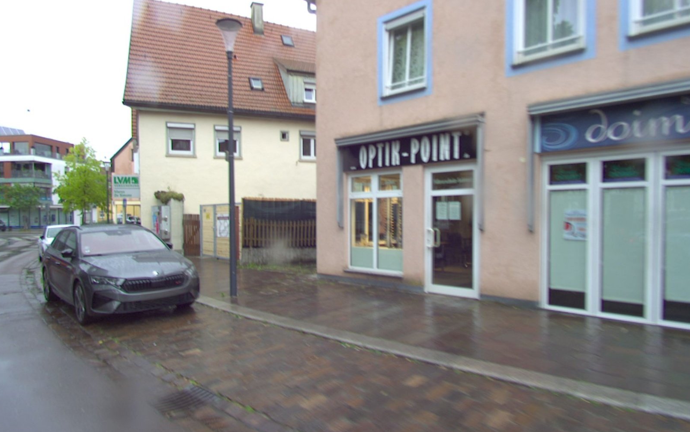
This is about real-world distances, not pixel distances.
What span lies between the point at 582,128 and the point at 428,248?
3060 mm

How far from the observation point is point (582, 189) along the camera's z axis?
252 inches

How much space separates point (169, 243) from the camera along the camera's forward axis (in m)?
7.87

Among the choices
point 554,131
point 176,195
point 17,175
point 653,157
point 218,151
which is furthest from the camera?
point 17,175

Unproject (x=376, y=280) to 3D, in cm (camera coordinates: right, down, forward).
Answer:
(61, 125, 870)

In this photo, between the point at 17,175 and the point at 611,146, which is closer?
the point at 611,146

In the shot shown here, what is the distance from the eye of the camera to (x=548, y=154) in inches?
264

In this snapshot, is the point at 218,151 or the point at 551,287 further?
the point at 218,151

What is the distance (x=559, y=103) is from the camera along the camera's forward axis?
20.5 feet

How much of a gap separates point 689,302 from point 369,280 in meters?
4.96

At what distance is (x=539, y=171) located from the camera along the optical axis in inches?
261

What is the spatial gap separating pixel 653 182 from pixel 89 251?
831 centimetres

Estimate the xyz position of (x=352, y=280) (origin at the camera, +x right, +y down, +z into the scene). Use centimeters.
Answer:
(15, 132, 901)

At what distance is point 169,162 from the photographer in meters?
16.8

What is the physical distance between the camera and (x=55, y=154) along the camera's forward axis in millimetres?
60787

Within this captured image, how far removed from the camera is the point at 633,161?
19.8 ft

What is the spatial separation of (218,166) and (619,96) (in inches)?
576

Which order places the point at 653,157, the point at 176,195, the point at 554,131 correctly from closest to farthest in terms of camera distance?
the point at 653,157 < the point at 554,131 < the point at 176,195

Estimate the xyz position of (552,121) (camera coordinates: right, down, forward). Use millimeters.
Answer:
(3013, -1336, 6504)

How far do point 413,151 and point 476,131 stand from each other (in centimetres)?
118

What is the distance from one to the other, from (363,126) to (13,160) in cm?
6675

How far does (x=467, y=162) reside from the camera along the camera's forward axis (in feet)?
24.5
